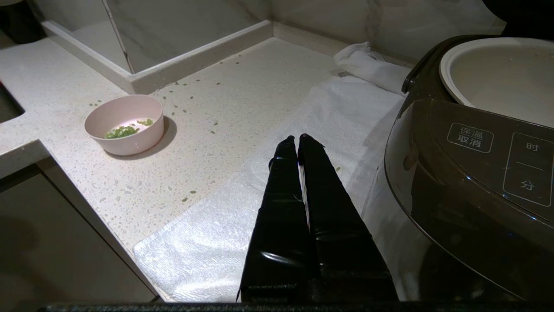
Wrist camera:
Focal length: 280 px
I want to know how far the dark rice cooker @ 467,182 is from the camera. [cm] about 14.2 centimetres
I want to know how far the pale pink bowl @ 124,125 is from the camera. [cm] about 49.7 centimetres
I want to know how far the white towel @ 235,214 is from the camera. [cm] about 35.9 centimetres
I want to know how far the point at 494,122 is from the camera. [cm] about 16.2 centimetres
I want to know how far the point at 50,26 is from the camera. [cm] about 74.0 centimetres
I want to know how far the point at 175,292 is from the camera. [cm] about 28.9 centimetres
